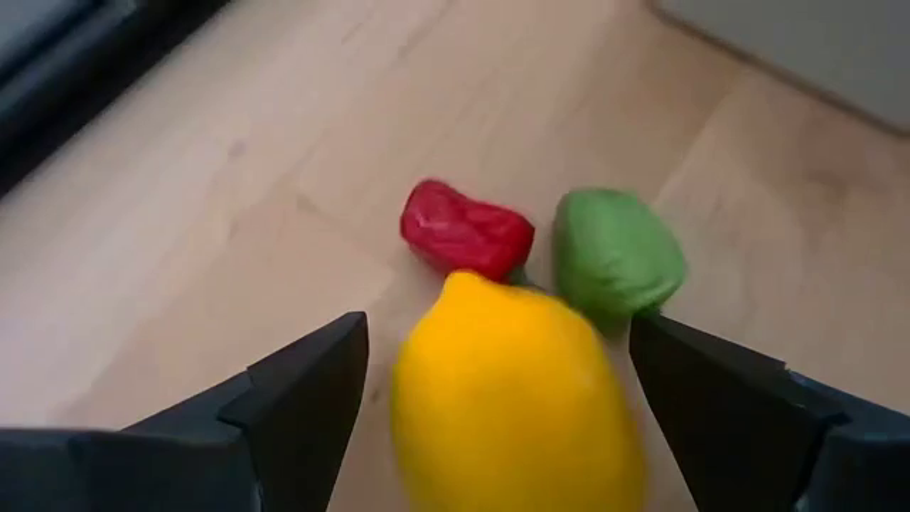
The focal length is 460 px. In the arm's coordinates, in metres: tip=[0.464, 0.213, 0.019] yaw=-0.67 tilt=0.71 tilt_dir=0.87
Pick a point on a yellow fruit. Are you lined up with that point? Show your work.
Yellow fruit: at (515, 398)
Where the gripper would land, going straight down: (501, 341)
Error right in the picture ≈ -0.002 m
Error up in the picture ≈ -0.015 m
Picture right, in the arm's axes = (cos(yaw), sin(yaw)) = (cos(-0.67), sin(-0.67)) = (0.784, -0.621)
Picture up, in the arm's axes = (-sin(yaw), cos(yaw)) = (0.621, 0.784)
Move = error right × picture right + error up × picture up = -0.002 × (0.784, -0.621) + (-0.015) × (0.621, 0.784) = (-0.011, -0.011) m
Target = tip + move = (0.464, 0.213) + (-0.011, -0.011) = (0.453, 0.202) m
Length of the move = √((-0.011)² + (-0.011)²) = 0.016 m
Lined up (within 0.02 m)? 0.016 < 0.02, so yes
